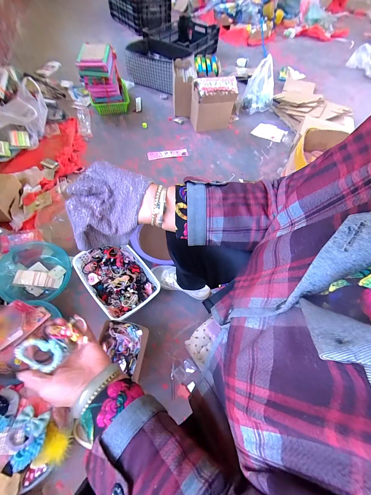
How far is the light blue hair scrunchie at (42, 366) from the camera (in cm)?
30.3
